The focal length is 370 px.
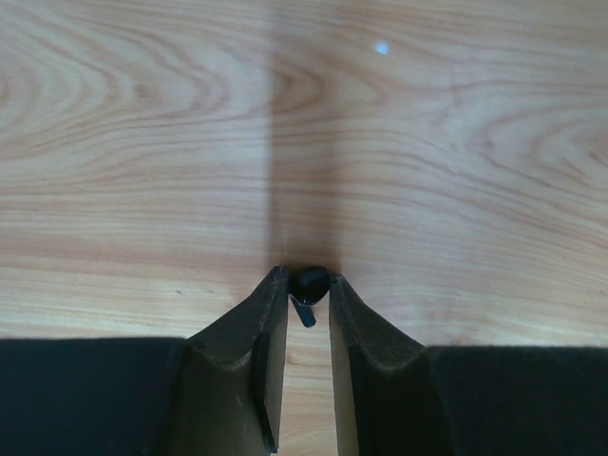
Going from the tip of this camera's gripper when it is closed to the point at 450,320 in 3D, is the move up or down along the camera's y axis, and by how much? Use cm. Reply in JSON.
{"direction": "down", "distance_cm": 2.0}

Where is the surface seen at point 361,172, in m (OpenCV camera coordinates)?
(0.017, -0.020, 0.126)

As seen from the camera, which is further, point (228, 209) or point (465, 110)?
point (228, 209)

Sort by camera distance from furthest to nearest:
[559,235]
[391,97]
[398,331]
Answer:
[559,235] → [391,97] → [398,331]

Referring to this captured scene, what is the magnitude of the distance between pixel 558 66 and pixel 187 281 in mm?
150

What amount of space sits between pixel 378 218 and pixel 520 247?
0.181 feet

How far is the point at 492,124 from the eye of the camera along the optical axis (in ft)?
0.376

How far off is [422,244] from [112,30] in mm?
123

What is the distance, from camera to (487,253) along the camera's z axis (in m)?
0.140

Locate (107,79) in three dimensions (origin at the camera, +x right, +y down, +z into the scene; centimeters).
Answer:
(-6.3, -4.7, 11.4)

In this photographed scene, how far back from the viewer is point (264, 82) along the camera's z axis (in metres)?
0.112

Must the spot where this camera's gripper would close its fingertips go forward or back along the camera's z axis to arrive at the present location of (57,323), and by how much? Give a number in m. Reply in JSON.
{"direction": "forward", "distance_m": 0.027}

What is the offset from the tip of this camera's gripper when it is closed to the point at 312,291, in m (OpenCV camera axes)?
(0.002, 0.005, -0.001)

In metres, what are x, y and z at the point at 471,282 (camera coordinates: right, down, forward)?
(0.065, 0.021, 0.148)

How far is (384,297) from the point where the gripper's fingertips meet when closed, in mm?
34

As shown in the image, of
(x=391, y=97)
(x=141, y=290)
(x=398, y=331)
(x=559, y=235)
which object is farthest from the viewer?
(x=141, y=290)

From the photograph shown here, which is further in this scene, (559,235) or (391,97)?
(559,235)

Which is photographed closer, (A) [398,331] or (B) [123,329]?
(A) [398,331]

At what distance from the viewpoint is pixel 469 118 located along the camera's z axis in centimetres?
11.4

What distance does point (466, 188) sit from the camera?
0.416ft

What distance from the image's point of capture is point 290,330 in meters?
0.170

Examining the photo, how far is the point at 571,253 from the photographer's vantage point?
0.454 feet

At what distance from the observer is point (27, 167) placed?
0.433 feet

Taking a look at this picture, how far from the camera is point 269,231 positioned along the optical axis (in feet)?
0.462

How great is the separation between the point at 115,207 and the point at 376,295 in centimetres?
10.9

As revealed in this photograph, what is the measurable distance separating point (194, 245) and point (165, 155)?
0.123 ft

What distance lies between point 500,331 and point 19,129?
202 millimetres
